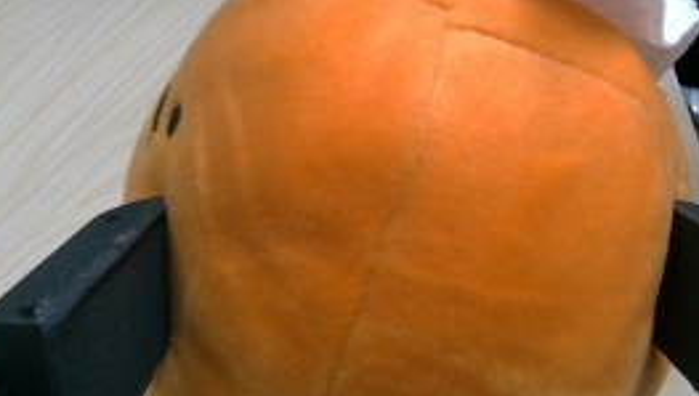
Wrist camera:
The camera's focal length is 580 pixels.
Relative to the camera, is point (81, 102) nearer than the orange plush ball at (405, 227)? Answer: No
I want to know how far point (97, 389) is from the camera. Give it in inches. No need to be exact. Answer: 3 in
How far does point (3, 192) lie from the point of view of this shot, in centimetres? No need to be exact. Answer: 24 cm
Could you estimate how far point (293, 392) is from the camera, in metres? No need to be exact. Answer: 0.07 m
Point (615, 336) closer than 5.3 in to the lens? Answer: Yes
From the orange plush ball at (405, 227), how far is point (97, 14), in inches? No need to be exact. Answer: 15 in
